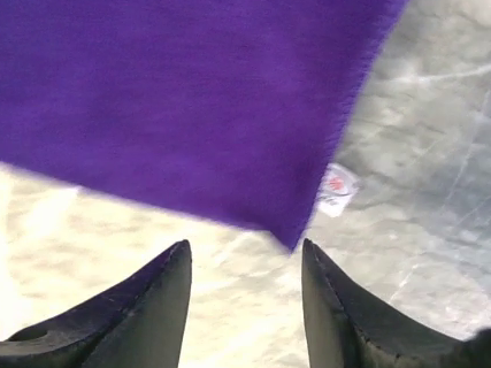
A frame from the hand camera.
### Check whether the end effector's approach axis comes within 1in of the white tag @ 339,186.
no

### What forward advance puts the fingertips level with the purple towel @ 171,66? (Unit: inches)
~2.5in

### How far away does the white tag @ 339,186 sit from the point where this was shot? (Unit: inches)
~8.2in

### Determine whether the gripper is lined up with the purple towel @ 171,66 to a tolerance of 0.77in.
no

